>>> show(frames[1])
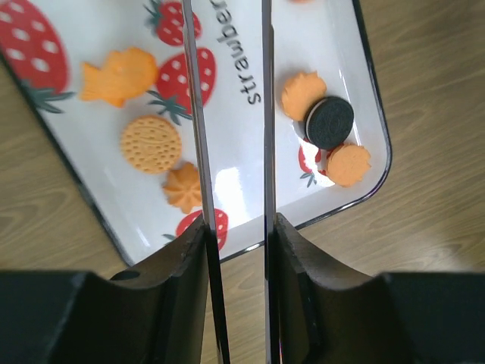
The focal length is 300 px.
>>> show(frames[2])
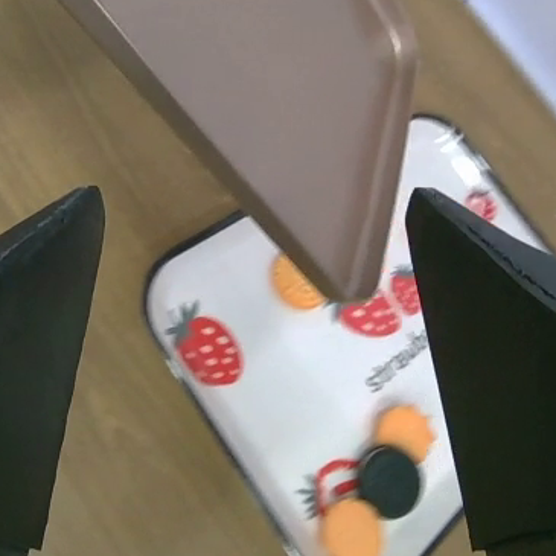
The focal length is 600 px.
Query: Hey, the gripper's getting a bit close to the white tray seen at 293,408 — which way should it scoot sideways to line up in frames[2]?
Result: right
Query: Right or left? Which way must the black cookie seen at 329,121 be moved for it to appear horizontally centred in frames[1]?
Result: left
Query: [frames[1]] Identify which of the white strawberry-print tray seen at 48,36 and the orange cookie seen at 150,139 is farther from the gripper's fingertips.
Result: white strawberry-print tray
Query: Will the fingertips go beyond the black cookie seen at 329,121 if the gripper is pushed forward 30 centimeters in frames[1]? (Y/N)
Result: Y
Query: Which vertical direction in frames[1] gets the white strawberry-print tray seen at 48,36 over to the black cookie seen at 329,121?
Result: down
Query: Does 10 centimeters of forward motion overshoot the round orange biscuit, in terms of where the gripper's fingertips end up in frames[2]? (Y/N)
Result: Y
